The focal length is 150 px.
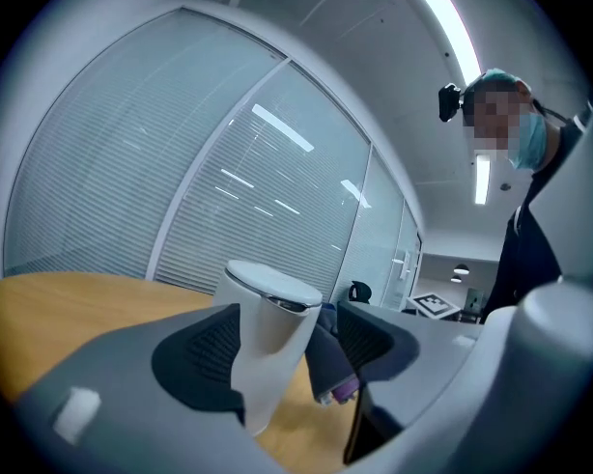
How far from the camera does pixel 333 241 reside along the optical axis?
1.036 m

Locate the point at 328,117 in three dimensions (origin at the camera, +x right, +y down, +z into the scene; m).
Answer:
(0.254, -0.940, 0.934)

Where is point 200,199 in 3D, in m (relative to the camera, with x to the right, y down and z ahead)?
(-0.420, -0.163, 0.558)

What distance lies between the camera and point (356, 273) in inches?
49.33

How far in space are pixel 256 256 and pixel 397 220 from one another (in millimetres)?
1896

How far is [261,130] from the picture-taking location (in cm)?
67.1

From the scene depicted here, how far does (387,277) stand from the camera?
1.703 metres

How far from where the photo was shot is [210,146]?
20.96 inches

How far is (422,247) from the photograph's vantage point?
2.696 metres

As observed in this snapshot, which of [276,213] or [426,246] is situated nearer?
[276,213]

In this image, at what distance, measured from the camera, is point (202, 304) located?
0.481 metres

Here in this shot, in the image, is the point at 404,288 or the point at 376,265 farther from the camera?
the point at 404,288

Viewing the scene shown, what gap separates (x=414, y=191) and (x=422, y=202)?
481 mm

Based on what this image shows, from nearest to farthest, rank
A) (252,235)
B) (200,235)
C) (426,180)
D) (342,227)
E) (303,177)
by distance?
(200,235) < (252,235) < (303,177) < (342,227) < (426,180)

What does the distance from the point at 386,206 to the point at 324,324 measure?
173.1cm

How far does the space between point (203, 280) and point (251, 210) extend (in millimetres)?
401

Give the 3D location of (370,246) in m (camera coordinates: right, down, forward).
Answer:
(0.729, 0.097, 1.346)

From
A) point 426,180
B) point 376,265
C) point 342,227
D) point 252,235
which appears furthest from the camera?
point 426,180

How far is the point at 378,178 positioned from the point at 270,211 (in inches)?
50.34

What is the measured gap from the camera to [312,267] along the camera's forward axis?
3.086 ft

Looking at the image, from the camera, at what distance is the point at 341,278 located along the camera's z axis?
1.125 meters

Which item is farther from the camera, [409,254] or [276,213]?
[409,254]

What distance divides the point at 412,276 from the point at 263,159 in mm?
3421
